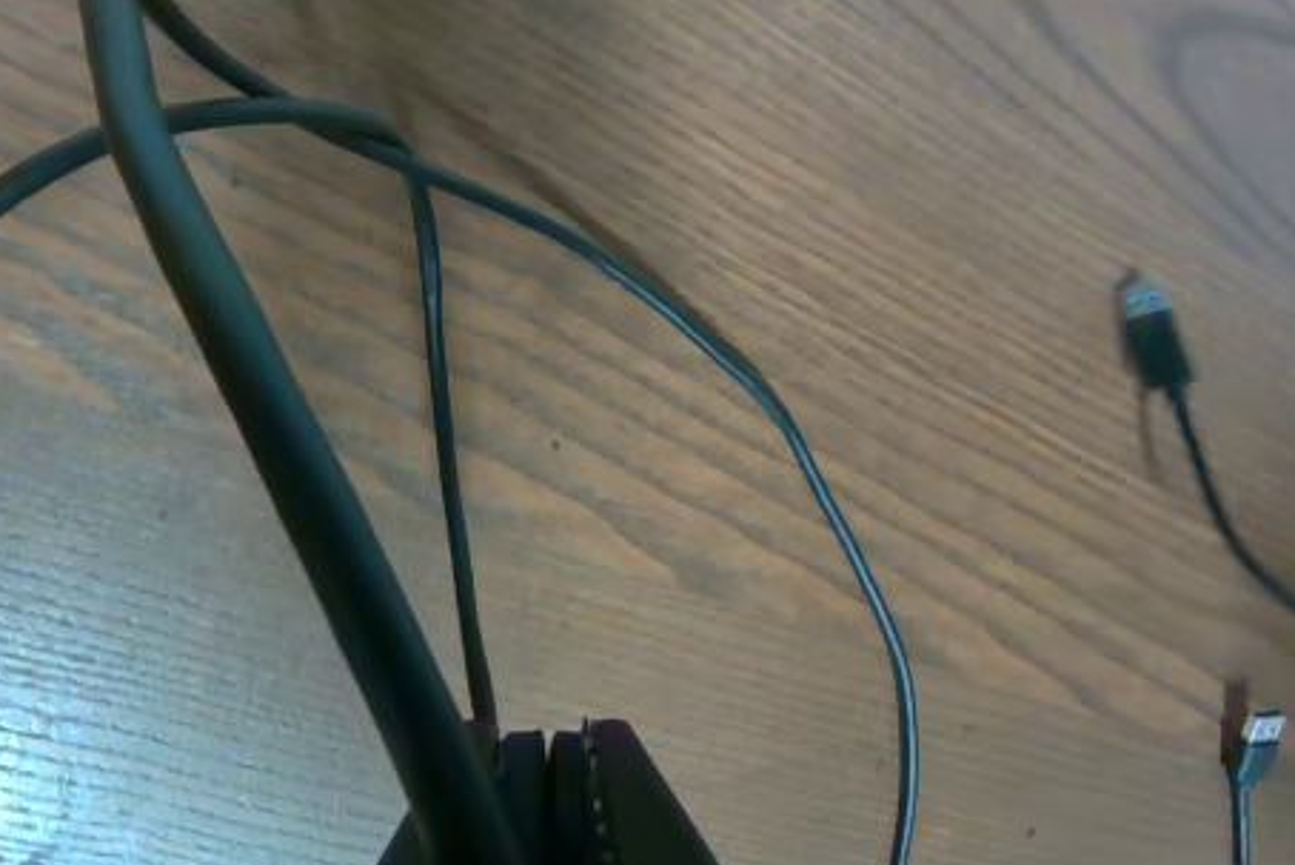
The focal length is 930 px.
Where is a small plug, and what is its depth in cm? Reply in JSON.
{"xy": [1150, 335], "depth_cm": 34.4}
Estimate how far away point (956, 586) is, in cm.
31.5
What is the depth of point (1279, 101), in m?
0.36
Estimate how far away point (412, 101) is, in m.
0.24
